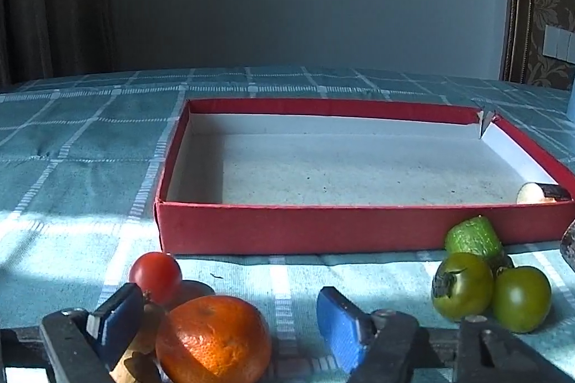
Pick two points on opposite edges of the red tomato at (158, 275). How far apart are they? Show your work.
Real span ≈ 2.4 cm
Edge pixels: (139, 257), (175, 292)
Span in pixels = √((175 - 139)² + (292 - 257)²) = 50 px
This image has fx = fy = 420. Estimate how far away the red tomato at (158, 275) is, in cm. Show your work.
Depth = focal length · real span / span in pixels = 420 · 2.4 / 50 = 20.2 cm
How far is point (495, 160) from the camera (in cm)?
34.1
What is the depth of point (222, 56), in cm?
122.7
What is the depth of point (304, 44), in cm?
115.2
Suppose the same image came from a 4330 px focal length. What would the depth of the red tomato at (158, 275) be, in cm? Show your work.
Depth = focal length · real span / span in pixels = 4330 · 2.4 / 50 = 207.8 cm
